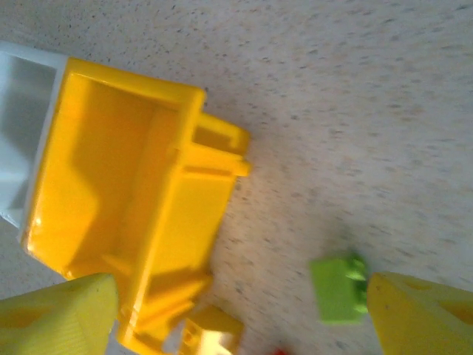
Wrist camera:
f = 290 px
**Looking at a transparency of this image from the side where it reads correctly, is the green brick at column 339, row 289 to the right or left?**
right

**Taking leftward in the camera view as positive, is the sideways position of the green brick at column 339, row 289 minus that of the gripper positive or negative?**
negative

